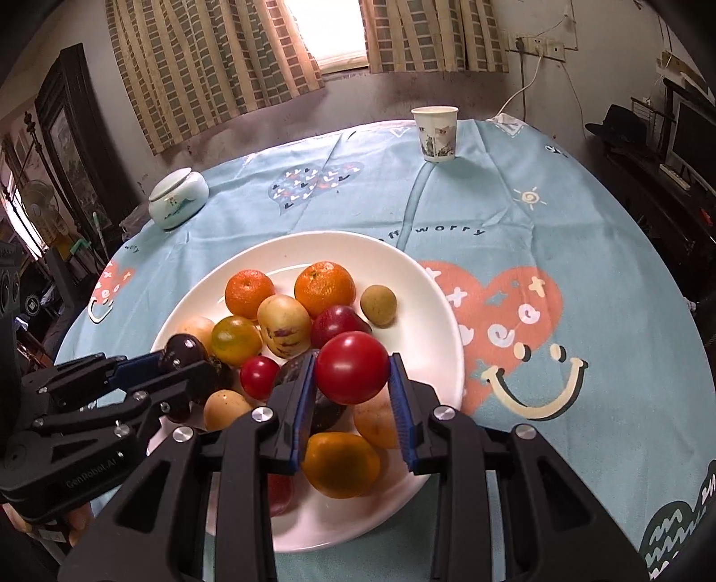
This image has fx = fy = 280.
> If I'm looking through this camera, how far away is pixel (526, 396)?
14.4 centimeters
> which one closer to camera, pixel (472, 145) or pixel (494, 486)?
Pixel (494, 486)
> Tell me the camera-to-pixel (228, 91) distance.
73.4 centimeters
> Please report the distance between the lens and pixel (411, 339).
18.5 centimeters
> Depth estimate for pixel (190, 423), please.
17.3 centimeters
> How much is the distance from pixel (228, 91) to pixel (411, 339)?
107.3 centimeters
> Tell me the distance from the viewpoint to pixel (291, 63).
68.3 centimeters
